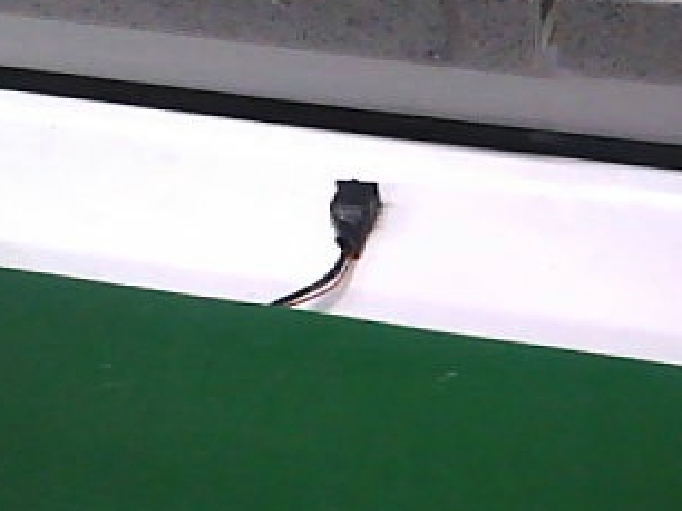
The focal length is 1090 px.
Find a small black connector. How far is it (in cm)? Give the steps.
Pixel: (355, 206)
Endpoints: (342, 252), (363, 181)
Apparent span = √((363 − 342)² + (252 − 181)²) = 74 px
Real span ≈ 3.5 cm
Depth = focal length × real span ÷ apparent span = 1090 × 3.5 ÷ 74 = 51.6 cm
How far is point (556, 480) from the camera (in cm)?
33.8
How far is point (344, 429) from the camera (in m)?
0.358
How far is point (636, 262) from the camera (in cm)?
48.9
